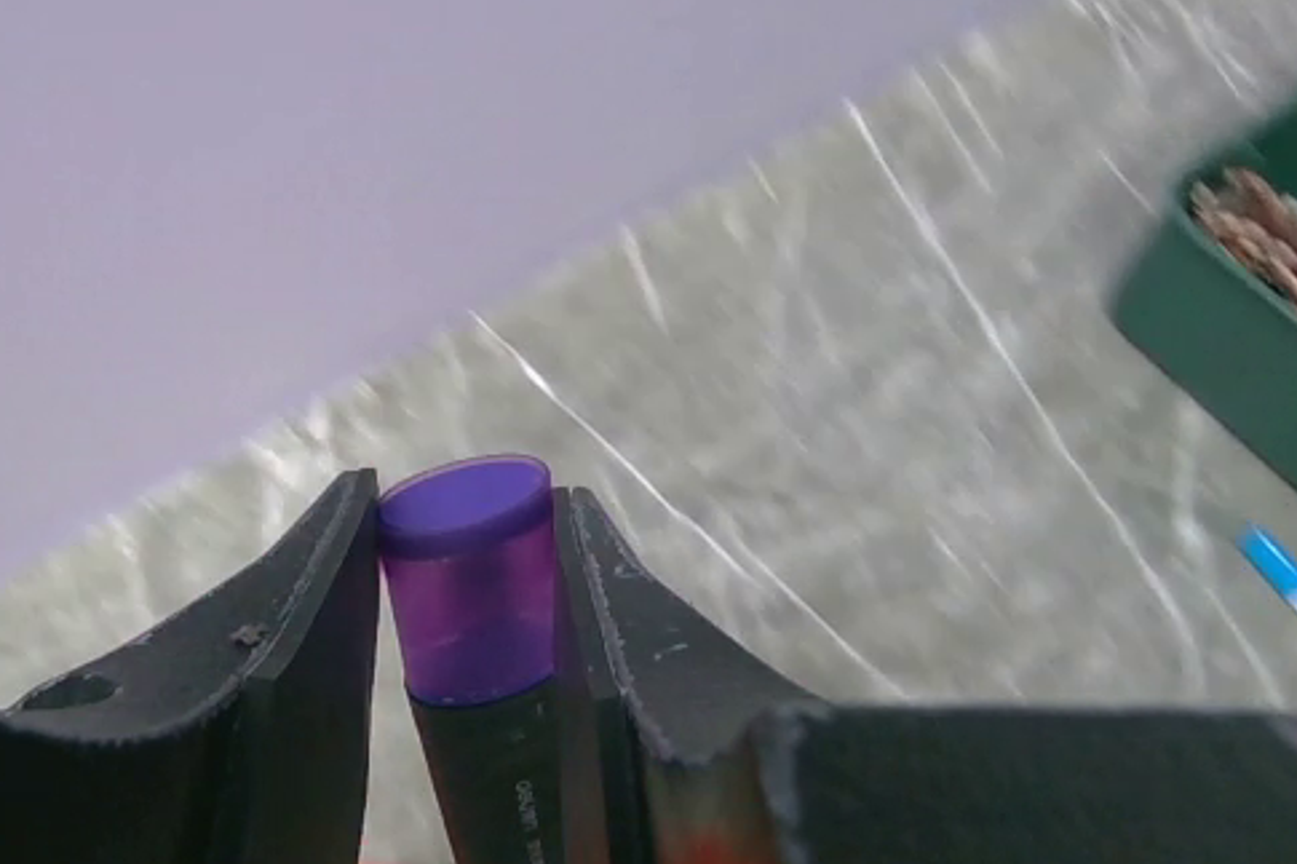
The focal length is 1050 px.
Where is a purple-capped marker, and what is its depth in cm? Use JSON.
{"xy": [461, 528], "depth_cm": 13.4}
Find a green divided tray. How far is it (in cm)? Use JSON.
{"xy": [1228, 341], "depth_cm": 43.9}
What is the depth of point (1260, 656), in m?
0.42
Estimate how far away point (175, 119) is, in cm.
34.3
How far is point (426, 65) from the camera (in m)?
0.39
